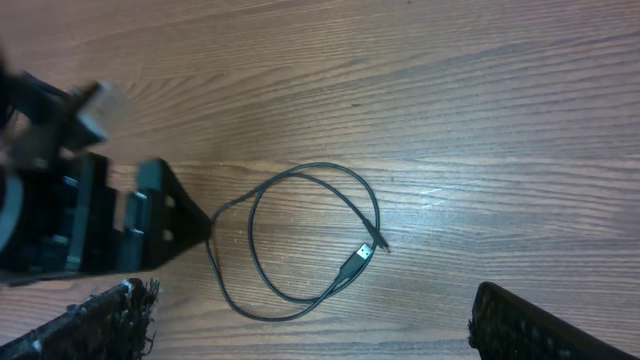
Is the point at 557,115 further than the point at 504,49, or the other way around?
the point at 504,49

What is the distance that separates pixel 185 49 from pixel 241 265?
308mm

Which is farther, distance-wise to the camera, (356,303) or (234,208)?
(234,208)

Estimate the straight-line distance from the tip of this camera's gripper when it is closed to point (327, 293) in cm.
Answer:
25.4

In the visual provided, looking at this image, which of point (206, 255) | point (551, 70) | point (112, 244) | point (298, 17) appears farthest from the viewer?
point (298, 17)

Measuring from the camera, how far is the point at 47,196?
172 millimetres

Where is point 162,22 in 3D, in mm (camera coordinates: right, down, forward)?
(-228, -230, 474)

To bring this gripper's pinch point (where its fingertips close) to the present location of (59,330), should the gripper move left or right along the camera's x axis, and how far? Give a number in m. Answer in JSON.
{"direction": "left", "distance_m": 0.051}

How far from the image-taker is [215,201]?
0.393 metres

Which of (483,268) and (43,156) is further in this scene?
(483,268)

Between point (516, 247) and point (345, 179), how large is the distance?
0.570ft

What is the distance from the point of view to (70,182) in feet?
0.597

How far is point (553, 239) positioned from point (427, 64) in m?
0.209

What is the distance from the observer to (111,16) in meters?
0.508

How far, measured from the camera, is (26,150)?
0.187 m

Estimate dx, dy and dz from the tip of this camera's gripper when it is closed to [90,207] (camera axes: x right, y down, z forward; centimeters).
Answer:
(-12.0, -1.9, 7.6)

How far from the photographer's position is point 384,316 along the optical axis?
31.6 cm

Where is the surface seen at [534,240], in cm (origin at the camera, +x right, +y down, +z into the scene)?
(19.7, 5.6, 29.2)

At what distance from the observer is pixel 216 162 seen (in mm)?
402

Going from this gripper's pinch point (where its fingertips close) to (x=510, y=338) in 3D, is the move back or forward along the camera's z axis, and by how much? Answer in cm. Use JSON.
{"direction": "back", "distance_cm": 1.7}

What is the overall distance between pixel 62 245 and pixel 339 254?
0.773 feet

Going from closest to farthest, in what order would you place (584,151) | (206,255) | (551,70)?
(584,151), (551,70), (206,255)

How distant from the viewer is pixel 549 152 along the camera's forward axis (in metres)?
0.301

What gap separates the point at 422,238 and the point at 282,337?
0.179 metres

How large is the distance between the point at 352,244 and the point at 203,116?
0.252 meters

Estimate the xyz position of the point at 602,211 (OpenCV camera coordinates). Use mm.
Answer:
(249, 29, 281)

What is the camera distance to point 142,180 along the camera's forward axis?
0.194 meters
